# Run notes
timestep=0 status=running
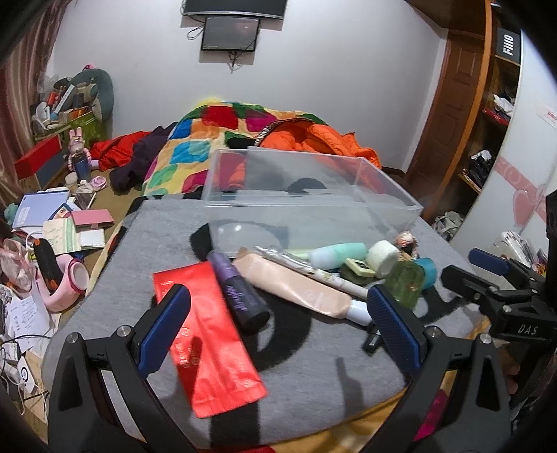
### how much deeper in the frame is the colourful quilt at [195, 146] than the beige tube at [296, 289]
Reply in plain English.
The colourful quilt at [195, 146] is farther from the camera than the beige tube at [296, 289] by 17.7 in.

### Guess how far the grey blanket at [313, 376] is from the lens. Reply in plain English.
The grey blanket at [313, 376] appears at a camera distance of 5.2 in.

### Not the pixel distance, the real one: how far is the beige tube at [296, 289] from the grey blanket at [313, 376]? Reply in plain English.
A straight line from the beige tube at [296, 289] to the grey blanket at [313, 376] would be 3.2 in long.

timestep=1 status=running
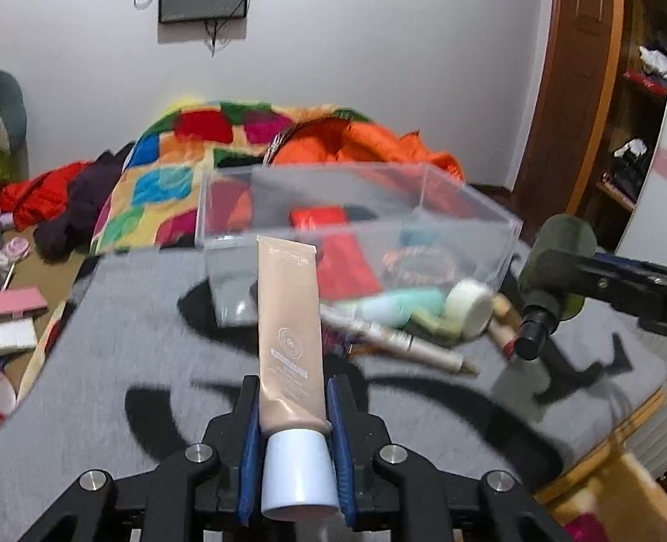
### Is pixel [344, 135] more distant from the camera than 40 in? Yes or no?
no

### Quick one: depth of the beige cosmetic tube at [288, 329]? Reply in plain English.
The camera is separated from the beige cosmetic tube at [288, 329] by 4.7 in.

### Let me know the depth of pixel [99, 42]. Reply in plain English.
The camera is separated from pixel [99, 42] by 44.2 in.

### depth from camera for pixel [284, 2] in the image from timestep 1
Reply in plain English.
Seen from the camera, pixel [284, 2] in the image from timestep 1 lies at a depth of 52.4 in.

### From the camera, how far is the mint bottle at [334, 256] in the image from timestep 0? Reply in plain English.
The z-distance from the camera to the mint bottle at [334, 256] in the image from timestep 0 is 8.7 in.

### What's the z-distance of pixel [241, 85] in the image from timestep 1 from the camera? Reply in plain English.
The depth at pixel [241, 85] in the image from timestep 1 is 60.6 in.

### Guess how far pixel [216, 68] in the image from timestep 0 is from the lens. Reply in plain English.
Looking through the camera, pixel [216, 68] in the image from timestep 0 is about 49.5 in away.

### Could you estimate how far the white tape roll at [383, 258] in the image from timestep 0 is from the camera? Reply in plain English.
The depth at the white tape roll at [383, 258] in the image from timestep 0 is 8.3 in.

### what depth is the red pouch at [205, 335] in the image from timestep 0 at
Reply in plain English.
The distance between the lens and the red pouch at [205, 335] in the image from timestep 0 is 5.4 in.

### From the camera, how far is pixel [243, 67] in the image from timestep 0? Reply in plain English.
Pixel [243, 67] in the image from timestep 0 sits 51.1 in from the camera.

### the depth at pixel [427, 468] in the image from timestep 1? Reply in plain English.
The z-distance from the camera to pixel [427, 468] in the image from timestep 1 is 2.8 in.

